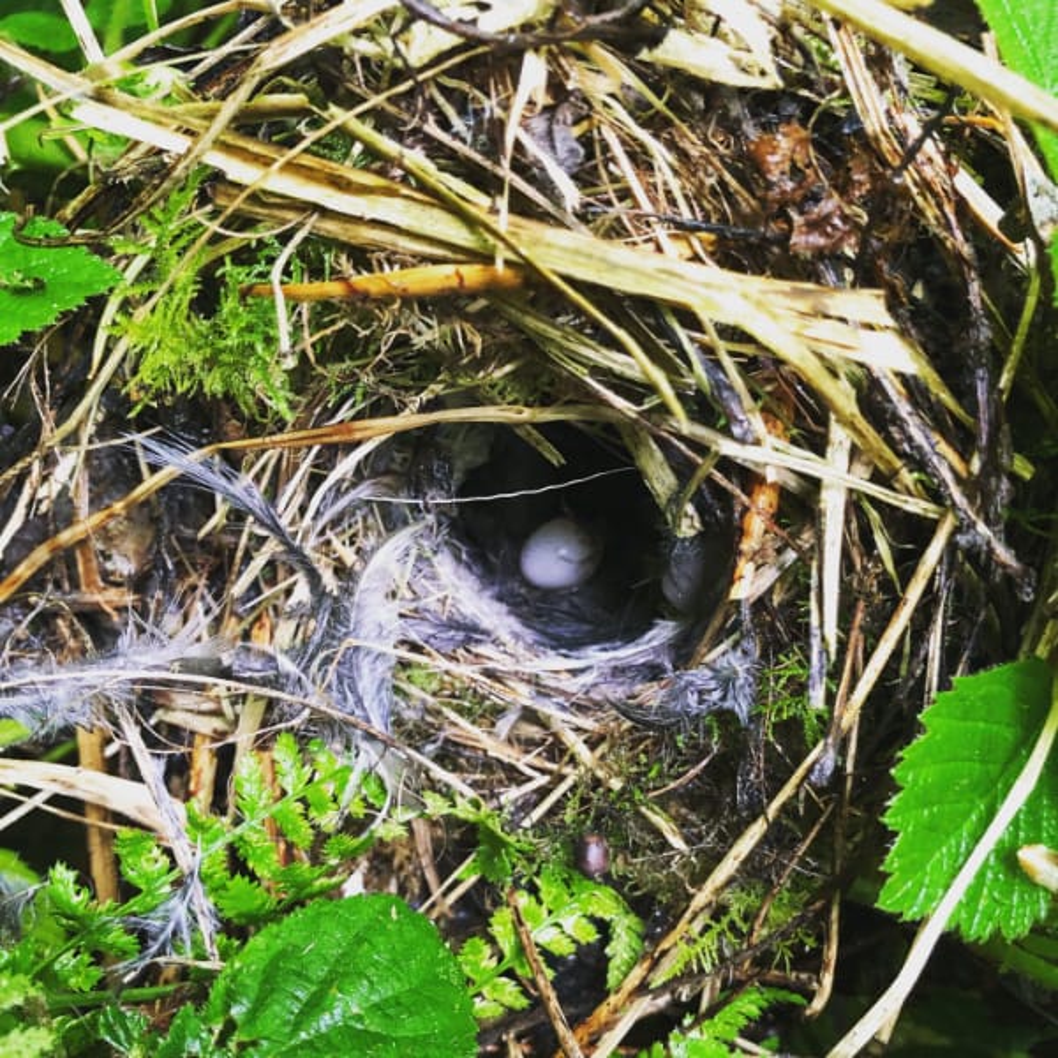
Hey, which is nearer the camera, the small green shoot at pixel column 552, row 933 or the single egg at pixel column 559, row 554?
The small green shoot.

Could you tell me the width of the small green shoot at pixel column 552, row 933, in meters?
0.03 m.

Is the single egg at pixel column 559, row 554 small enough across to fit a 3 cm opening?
Yes.

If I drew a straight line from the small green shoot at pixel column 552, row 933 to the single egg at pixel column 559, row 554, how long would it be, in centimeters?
9 cm.

